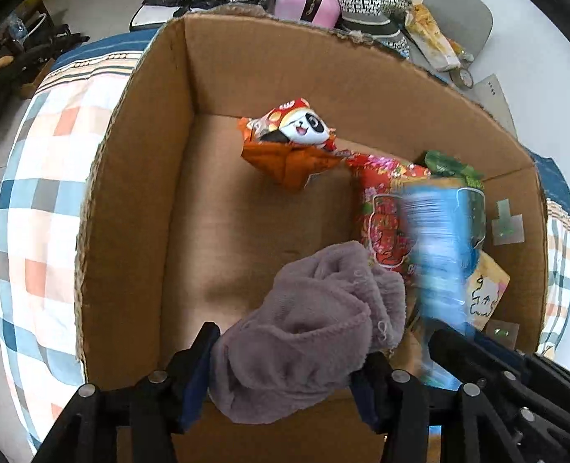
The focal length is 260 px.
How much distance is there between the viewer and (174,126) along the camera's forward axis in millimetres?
146

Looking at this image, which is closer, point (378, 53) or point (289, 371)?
point (289, 371)

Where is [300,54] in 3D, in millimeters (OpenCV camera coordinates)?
(10, -108, 127)

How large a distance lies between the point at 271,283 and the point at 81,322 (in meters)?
0.136

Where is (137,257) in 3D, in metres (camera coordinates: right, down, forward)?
(-0.079, 0.012, 0.120)

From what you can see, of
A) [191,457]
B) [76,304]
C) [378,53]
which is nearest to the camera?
[76,304]

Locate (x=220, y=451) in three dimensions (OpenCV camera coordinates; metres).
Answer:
(-0.038, 0.129, 0.105)

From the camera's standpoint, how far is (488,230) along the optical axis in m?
0.222

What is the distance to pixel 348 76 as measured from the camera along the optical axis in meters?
0.141

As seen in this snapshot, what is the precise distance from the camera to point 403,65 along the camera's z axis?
0.396 feet

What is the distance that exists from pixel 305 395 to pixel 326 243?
0.136 m

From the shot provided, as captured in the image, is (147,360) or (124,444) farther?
(147,360)

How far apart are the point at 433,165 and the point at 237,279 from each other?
0.199 m

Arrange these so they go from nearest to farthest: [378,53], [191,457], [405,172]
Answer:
[191,457], [378,53], [405,172]

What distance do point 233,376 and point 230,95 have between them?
181 millimetres

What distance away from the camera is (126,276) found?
0.107 metres

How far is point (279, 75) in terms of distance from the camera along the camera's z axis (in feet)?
0.486

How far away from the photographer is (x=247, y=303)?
0.180 metres

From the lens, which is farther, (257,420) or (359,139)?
(359,139)

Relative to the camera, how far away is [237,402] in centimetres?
7.7

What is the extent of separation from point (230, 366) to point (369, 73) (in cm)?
17.7

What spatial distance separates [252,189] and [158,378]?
151 millimetres

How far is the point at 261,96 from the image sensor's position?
171 millimetres
